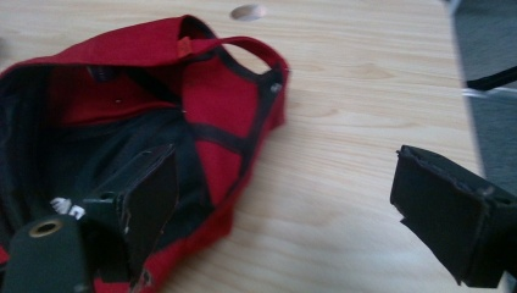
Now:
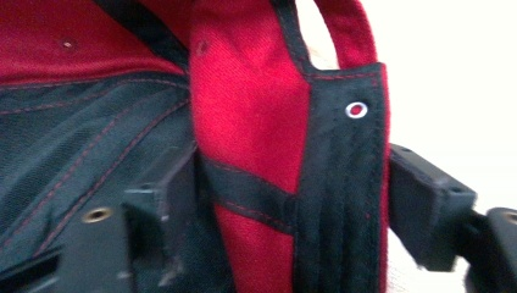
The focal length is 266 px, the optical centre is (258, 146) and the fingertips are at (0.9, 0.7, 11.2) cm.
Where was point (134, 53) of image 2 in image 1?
[152, 100]
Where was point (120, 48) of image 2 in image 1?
[144, 99]
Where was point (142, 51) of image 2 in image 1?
[155, 99]
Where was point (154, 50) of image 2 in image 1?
[161, 98]
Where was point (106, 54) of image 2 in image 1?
[138, 103]
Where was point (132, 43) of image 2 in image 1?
[150, 96]
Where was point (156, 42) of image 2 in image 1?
[162, 94]
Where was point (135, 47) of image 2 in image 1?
[152, 98]
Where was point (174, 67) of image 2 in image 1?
[174, 105]
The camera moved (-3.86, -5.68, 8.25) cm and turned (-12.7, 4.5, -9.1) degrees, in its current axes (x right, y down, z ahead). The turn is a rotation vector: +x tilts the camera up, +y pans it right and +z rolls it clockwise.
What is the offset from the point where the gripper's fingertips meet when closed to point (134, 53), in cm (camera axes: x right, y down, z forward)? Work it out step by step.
In image 1: (152, 100)
Lens distortion: small
With the camera's turn undone = (152, 100) rotated by (12.7, -4.5, 9.1) degrees = (132, 13)
Shift in y = 13 - 53 = -40 px
Pixels from centre = 13 - 146 = -133 px
Depth = (focal length * move down - pixels from centre * move ahead) / shift = (266 * (-5.68) - (-133) * 8.25) / (-40) = (-1510.88 - (-1097.25)) / (-40) = -413.63 / (-40) = 10.3 cm
Right of the camera = (x - centre x) * depth / focal length = (134 - 258) * 10.3 / 266 = -4.8 cm
Down from the camera = (y - centre y) * depth / focal length = (53 - 146) * 10.3 / 266 = -3.6 cm
From the fingertips = (right, down, depth) - fingertips = (-4.8, -3.6, 10.3) - (0.9, 0.7, 11.2) = (-5.7, -4.3, -0.9) cm
Would closing now pinch that exact spot? no
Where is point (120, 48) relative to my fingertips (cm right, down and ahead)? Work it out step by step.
In image 1: (144, 99)
Lens distortion: small
With the camera's turn undone = (144, 99) rotated by (12.7, -4.5, 9.1) degrees = (123, 10)
Shift in y = 10 - 48 = -38 px
Pixels from centre = 10 - 146 = -136 px
Depth = (focal length * move down - pixels from centre * move ahead) / shift = (266 * (-5.68) - (-136) * 8.25) / (-38) = (-1510.88 - (-1122)) / (-38) = -388.88 / (-38) = 10.2 cm
Right of the camera = (x - centre x) * depth / focal length = (120 - 258) * 10.2 / 266 = -5.3 cm
Down from the camera = (y - centre y) * depth / focal length = (48 - 146) * 10.2 / 266 = -3.8 cm
From the fingertips = (right, down, depth) - fingertips = (-5.3, -3.8, 10.2) - (0.9, 0.7, 11.2) = (-6.2, -4.5, -1.0) cm
Would closing now pinch that exact spot? no
